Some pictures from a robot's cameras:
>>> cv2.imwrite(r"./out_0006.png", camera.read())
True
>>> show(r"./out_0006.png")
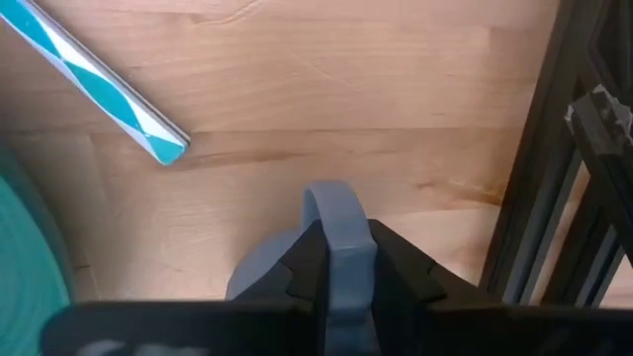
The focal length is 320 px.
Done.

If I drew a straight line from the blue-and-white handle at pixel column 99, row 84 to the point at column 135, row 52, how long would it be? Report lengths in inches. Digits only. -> 0.7
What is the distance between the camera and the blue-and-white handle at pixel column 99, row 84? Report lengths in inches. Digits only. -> 4.6
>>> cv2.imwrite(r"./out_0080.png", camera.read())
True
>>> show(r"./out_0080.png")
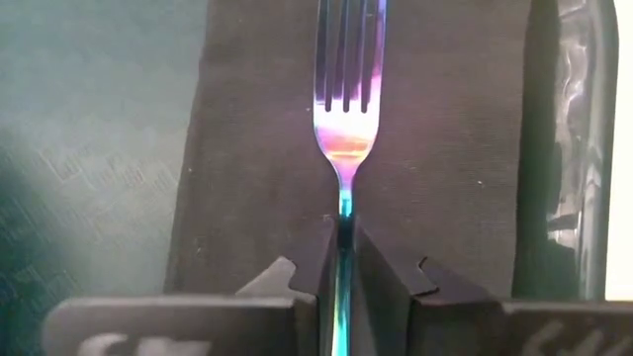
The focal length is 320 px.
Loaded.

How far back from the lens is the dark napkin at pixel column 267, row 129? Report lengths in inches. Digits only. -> 4.4
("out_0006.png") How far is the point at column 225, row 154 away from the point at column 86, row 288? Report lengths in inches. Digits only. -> 4.0
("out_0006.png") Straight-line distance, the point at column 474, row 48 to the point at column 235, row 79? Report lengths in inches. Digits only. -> 4.0
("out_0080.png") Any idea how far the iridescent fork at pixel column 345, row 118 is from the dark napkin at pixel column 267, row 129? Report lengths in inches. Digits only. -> 1.1
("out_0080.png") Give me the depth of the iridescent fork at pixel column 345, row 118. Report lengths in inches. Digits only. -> 4.5
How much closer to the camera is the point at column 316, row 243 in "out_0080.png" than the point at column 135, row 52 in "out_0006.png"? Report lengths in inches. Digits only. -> 1.6
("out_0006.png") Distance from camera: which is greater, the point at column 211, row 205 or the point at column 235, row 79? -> point at column 211, row 205
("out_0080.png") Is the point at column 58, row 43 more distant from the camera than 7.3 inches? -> No
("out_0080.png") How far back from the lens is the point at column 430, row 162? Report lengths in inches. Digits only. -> 4.4
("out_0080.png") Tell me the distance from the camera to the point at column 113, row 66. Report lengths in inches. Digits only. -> 4.6
